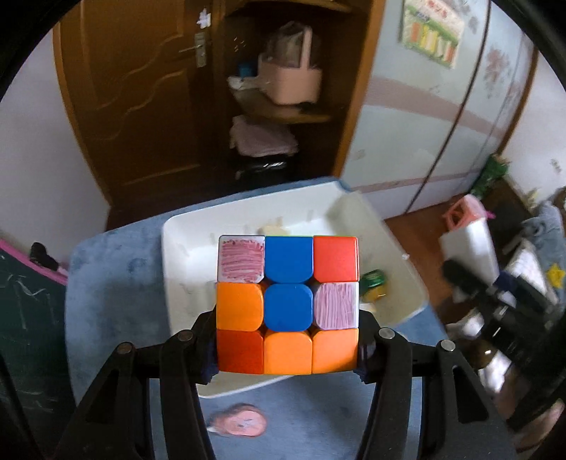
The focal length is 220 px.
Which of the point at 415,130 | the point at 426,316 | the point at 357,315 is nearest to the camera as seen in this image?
the point at 357,315

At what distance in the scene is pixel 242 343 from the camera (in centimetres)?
6.9

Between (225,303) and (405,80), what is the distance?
856mm

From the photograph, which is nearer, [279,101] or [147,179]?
[279,101]

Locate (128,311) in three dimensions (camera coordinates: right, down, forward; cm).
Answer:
(-24.6, 11.8, 26.4)

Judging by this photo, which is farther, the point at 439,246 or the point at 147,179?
the point at 439,246

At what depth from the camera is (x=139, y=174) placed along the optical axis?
1.068 metres

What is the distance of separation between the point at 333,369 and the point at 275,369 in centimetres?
2.1

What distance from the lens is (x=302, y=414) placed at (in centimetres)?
21.0

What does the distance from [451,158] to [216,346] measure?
155.8cm

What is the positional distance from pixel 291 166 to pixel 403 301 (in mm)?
853

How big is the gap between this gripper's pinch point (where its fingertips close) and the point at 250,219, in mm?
220

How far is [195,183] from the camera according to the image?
129.9cm

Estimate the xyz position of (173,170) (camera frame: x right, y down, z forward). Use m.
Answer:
(-0.669, -0.403, 1.152)

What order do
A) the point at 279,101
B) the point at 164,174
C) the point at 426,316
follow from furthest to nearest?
1. the point at 164,174
2. the point at 279,101
3. the point at 426,316

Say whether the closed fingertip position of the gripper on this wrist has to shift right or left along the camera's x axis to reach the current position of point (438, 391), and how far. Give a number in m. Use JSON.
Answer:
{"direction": "right", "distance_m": 0.050}

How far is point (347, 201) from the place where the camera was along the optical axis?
360 mm

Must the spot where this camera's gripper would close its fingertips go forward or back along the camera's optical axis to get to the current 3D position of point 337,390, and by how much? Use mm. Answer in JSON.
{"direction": "forward", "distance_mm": 101}

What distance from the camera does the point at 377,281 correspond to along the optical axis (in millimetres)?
292

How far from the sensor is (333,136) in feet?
2.260

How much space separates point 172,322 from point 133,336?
0.432 ft

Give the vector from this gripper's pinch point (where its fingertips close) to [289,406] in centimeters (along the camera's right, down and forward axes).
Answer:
(0.8, 18.4, 8.6)

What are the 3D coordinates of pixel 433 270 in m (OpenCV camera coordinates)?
(0.942, 0.210, 1.117)

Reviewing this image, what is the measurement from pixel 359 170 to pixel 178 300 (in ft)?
2.727

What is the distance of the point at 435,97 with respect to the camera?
1.991 feet

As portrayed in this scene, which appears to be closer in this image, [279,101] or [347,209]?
[347,209]

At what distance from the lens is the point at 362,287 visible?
0.990 ft
